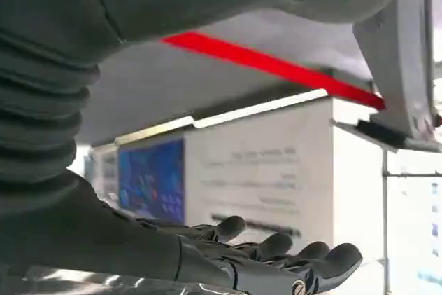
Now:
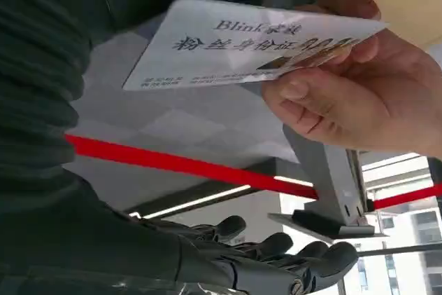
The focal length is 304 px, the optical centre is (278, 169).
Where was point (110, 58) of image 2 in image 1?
out of view
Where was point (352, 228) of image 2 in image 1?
[418, 141]
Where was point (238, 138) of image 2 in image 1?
[296, 41]
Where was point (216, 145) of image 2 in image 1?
[272, 48]
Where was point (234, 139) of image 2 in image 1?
[292, 42]
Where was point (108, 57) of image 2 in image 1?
out of view
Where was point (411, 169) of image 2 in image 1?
out of view
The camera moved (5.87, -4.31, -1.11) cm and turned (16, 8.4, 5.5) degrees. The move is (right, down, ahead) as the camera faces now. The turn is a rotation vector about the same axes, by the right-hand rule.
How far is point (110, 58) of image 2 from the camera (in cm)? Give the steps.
Match in image 1: out of view, so can't triangulate
Depth ~ 164.0 cm
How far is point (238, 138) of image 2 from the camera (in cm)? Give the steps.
Match in image 1: (296, 41)
Lens distortion: small
Corrected for the turn = (296, 41) rotated by (-16, -8.4, -5.5) degrees = (244, 133)
Shift in x = 244 - 238 = 6 px, too small to triangulate
Depth ~ 277.4 cm
